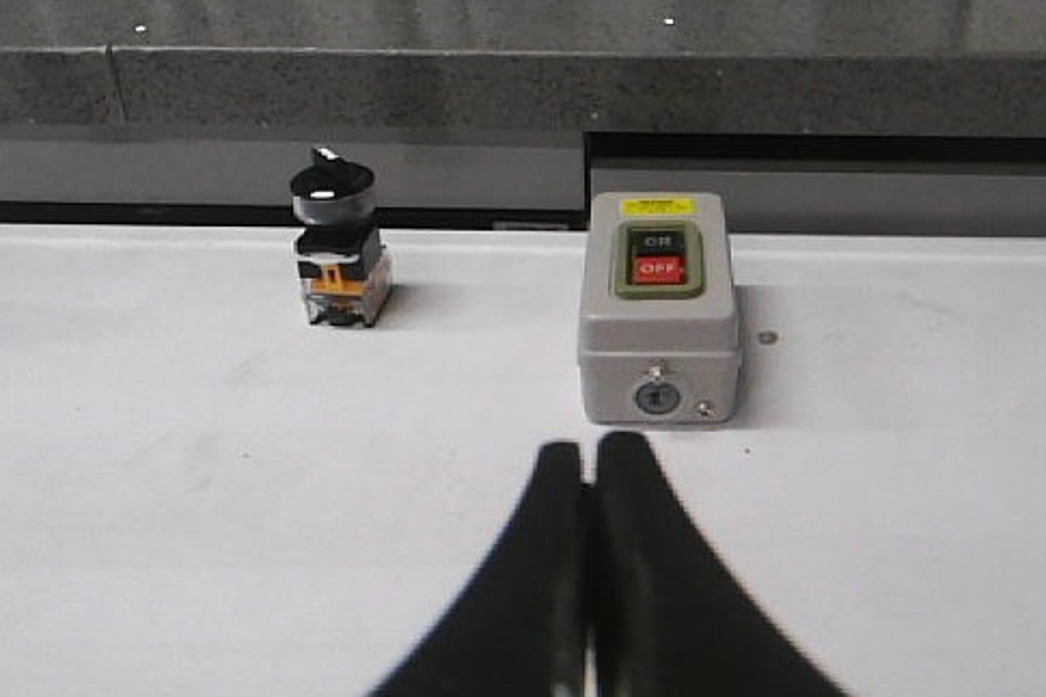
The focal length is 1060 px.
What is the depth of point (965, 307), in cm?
45.9
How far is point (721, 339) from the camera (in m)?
0.372
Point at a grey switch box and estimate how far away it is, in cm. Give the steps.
Pixel: (656, 311)
Edges: (581, 308), (736, 308)
Span in pixels = 736 − 581 = 155 px
True span ≈ 5.5 cm
Depth = focal length × true span / span in pixels = 1060 × 5.5 / 155 = 37.6 cm
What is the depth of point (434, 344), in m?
0.444
